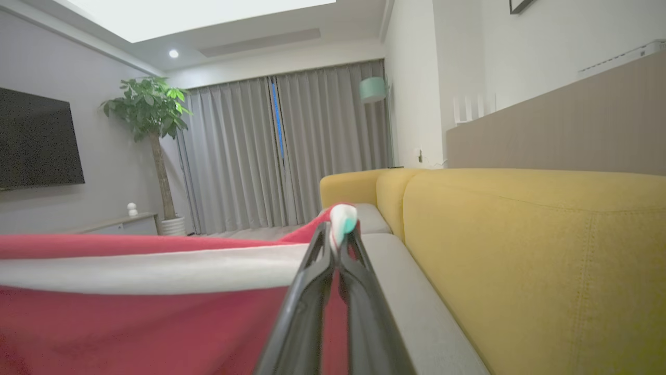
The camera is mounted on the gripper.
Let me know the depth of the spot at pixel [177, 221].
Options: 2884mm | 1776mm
2884mm
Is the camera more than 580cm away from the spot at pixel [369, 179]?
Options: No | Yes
No
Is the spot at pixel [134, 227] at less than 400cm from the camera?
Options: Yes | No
Yes
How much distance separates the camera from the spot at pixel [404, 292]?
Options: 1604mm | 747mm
747mm
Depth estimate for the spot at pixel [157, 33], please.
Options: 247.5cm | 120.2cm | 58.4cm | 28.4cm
247.5cm
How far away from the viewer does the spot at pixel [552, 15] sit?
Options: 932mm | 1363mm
932mm
